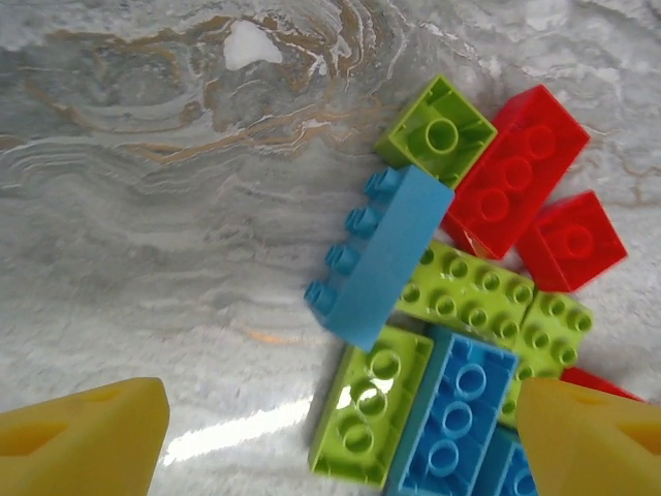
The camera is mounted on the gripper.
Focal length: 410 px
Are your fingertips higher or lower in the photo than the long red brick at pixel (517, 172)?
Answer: Lower.
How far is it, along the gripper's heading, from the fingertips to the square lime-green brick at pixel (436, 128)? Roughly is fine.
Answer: Approx. 9 cm.
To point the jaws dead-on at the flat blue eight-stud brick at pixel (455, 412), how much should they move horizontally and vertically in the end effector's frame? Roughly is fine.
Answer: 5 cm right and 6 cm down.
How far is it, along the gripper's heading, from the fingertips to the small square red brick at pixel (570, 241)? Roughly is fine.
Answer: Approx. 8 cm.
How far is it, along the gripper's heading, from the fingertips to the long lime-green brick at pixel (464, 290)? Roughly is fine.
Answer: Approx. 8 cm.
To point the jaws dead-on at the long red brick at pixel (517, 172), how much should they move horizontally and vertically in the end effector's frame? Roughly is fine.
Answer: 7 cm right and 3 cm up.
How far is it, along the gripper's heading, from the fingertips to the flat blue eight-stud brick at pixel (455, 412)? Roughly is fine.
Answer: Approx. 5 cm.
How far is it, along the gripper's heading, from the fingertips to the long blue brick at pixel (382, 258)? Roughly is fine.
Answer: Approx. 5 cm.
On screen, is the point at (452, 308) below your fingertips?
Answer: No.
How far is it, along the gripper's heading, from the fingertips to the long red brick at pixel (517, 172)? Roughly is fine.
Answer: Approx. 9 cm.
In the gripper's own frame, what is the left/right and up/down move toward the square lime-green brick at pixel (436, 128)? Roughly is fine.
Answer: 4 cm right and 5 cm up.
